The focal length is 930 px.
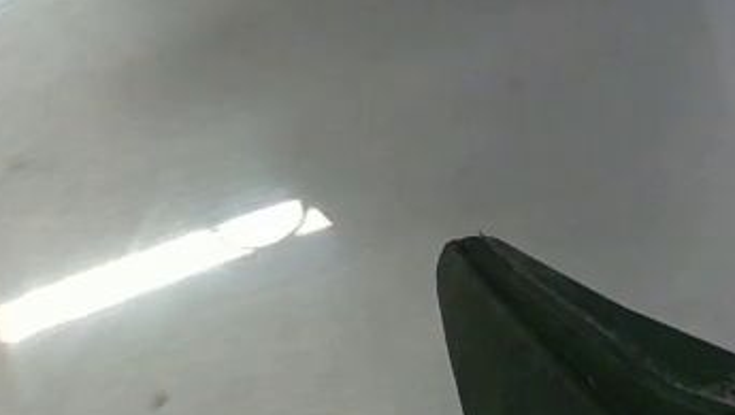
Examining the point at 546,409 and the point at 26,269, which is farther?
the point at 26,269

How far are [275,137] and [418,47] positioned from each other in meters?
0.04

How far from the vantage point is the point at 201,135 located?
22.1cm

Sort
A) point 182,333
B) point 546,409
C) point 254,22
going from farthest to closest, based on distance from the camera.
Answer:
point 182,333 → point 254,22 → point 546,409

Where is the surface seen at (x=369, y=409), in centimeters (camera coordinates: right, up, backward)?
(-0.1, -5.3, -25.2)

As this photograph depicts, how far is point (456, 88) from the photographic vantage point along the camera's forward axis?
22.1cm

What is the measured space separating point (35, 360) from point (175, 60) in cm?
9.2

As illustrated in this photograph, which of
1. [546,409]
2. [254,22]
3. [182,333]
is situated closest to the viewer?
[546,409]

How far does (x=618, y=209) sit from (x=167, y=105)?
111 mm

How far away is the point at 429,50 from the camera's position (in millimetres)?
217

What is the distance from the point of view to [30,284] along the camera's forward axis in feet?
0.76

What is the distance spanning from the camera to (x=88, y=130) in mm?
219

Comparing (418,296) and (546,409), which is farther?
(418,296)

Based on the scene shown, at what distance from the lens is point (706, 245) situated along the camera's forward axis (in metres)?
0.24

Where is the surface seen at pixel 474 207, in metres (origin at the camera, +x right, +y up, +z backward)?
(0.025, 0.000, -0.233)

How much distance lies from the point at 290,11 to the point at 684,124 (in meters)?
0.10

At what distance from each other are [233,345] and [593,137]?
103 millimetres

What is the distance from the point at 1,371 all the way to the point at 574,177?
0.16 m

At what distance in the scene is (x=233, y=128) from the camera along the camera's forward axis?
221 millimetres

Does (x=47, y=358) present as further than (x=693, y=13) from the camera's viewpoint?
Yes

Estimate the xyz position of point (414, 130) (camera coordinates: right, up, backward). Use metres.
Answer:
(0.010, 0.018, -0.224)

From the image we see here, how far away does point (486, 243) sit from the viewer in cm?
13.9

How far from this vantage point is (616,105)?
0.23 metres
